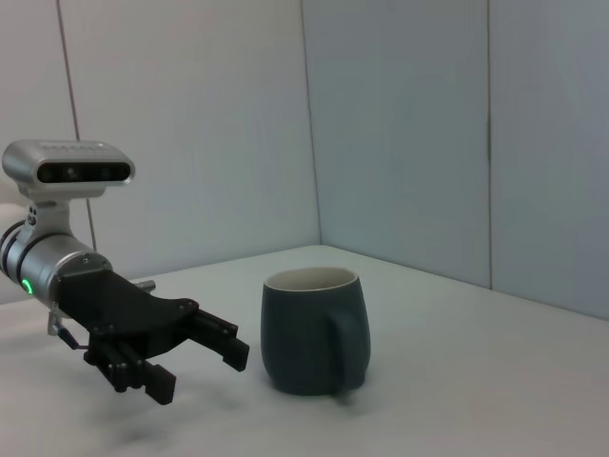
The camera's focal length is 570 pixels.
Is the point at (266, 306) nearer than 200mm to the camera or not?
nope

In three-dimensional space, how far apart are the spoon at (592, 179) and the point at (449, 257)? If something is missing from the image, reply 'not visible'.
not visible

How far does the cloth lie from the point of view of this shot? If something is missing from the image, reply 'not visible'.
not visible

Range to the cup? If something is missing from the image, reply 'not visible'.
about 442mm

Estimate the camera's range to the point at (388, 203).
about 846mm

